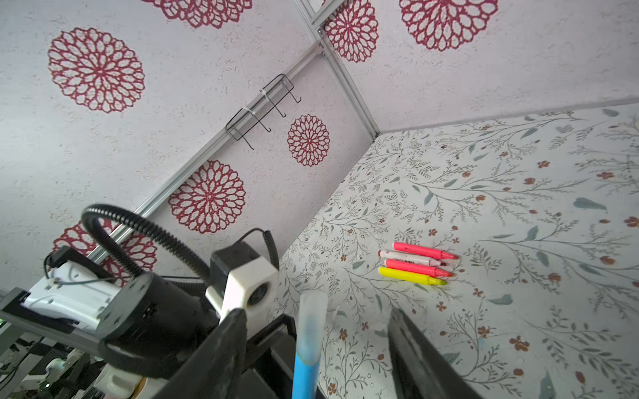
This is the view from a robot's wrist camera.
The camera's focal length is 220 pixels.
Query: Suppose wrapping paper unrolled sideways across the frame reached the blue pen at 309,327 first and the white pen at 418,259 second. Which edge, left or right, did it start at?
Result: left
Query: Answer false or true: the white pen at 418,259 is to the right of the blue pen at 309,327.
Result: true
